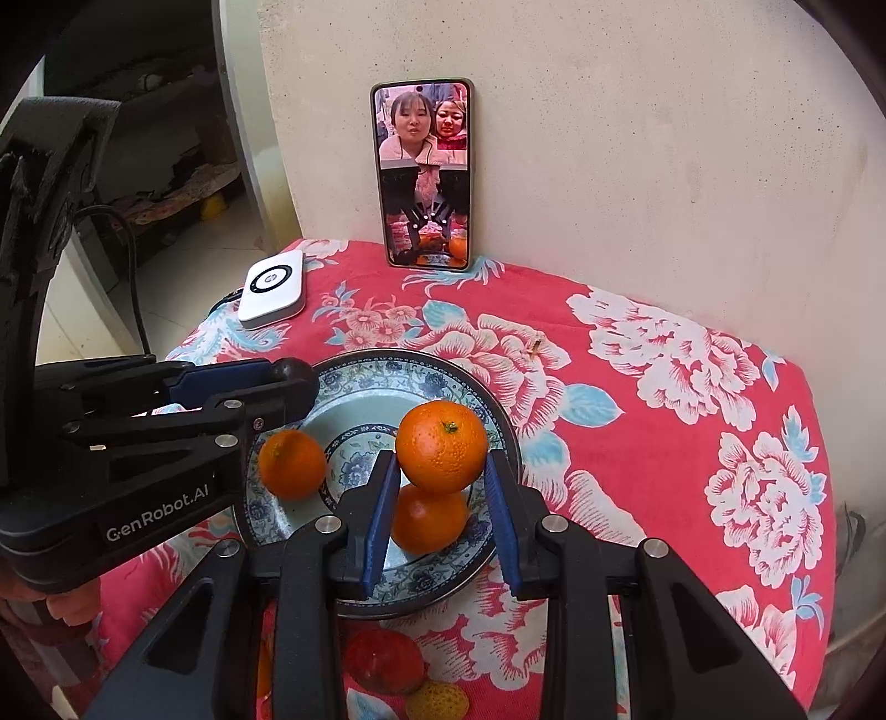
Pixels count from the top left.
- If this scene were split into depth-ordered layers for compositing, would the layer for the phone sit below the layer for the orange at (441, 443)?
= yes
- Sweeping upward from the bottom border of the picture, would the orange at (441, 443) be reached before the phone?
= yes
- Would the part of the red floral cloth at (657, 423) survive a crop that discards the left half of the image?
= yes
